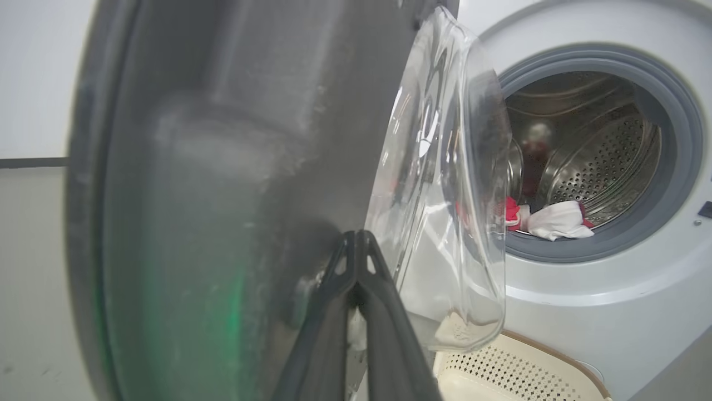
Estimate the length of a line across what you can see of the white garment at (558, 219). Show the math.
True span ~ 6.3 cm
Opposite edges: (556, 203), (561, 237)
Apparent span = sqrt((561 - 556)**2 + (237 - 203)**2) = 34 px
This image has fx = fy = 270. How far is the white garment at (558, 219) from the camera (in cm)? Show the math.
Depth = focal length * true span / apparent span = 270 * 6.3 / 34 = 50.0 cm
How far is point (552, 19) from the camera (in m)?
0.35
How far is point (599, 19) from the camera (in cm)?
33.2
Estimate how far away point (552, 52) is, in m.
0.37
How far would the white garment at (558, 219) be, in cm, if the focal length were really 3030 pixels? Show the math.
Depth = focal length * true span / apparent span = 3030 * 6.3 / 34 = 561.4 cm
